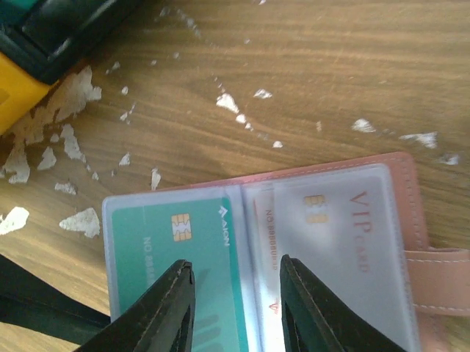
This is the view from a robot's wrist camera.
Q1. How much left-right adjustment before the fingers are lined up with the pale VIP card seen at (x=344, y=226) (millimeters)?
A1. right: 42

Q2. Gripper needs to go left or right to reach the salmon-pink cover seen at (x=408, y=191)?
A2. right

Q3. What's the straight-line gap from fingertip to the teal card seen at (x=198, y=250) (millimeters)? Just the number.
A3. 27

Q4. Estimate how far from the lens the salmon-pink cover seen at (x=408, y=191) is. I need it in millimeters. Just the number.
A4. 116

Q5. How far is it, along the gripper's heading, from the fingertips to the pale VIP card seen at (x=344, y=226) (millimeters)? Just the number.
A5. 20

